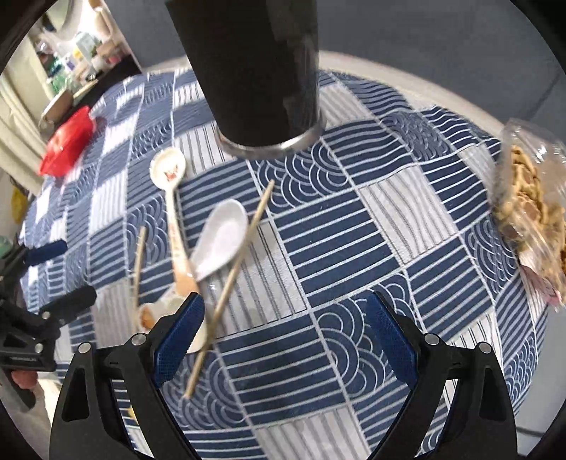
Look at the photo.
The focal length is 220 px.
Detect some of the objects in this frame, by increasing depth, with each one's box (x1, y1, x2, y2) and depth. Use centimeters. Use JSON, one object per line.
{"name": "white ceramic spoon", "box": [138, 199, 248, 353], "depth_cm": 14.4}
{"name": "wooden chopstick", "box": [132, 225, 147, 315], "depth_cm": 17.7}

